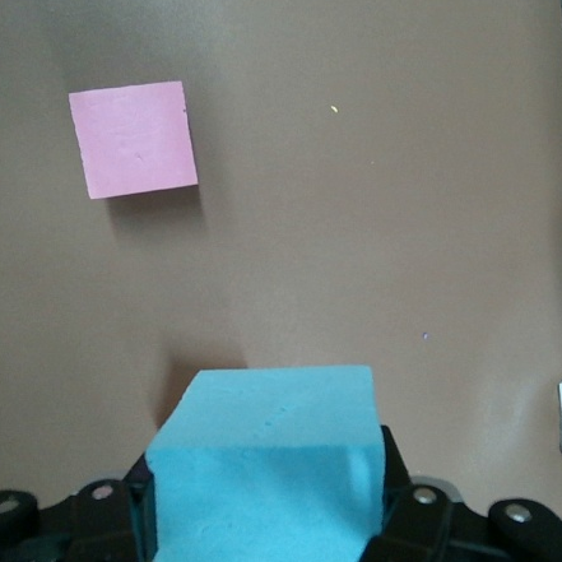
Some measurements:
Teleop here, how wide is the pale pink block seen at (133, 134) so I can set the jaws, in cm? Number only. 6.1
